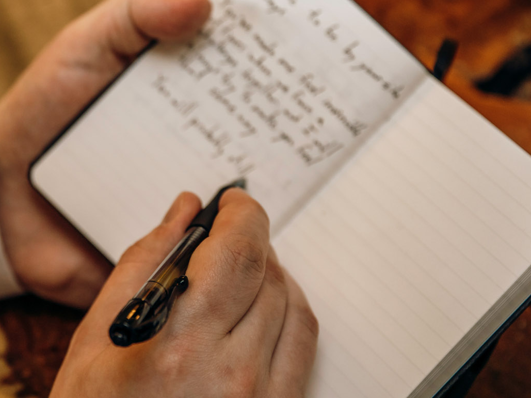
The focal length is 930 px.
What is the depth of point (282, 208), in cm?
38.0
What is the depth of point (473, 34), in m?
0.462
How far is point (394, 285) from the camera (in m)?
0.358
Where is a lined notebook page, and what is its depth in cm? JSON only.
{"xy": [412, 258], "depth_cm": 35.8}
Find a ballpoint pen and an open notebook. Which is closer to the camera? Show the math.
Ballpoint pen: pixel (165, 282), depth: about 31.9 cm
Open notebook: pixel (327, 188), depth: about 37.7 cm
Compare the depths: 31.9 < 37.7
Answer: ballpoint pen
